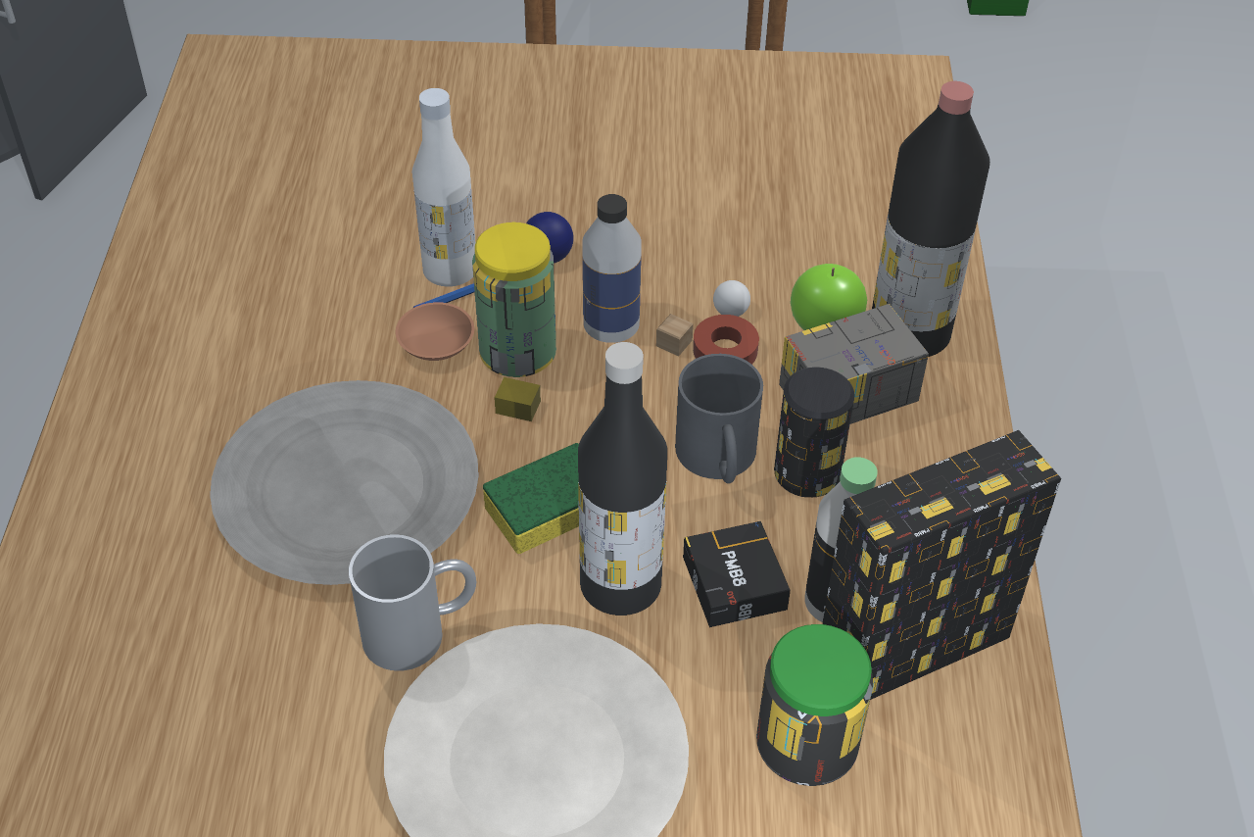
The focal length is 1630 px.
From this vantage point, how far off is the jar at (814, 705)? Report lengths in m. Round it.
roughly 1.3 m

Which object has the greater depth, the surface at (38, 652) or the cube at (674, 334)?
the cube at (674, 334)

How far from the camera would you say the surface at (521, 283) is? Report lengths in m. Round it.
roughly 1.6 m

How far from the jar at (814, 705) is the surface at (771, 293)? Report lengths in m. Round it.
roughly 0.6 m

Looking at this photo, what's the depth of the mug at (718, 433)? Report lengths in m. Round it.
roughly 1.5 m

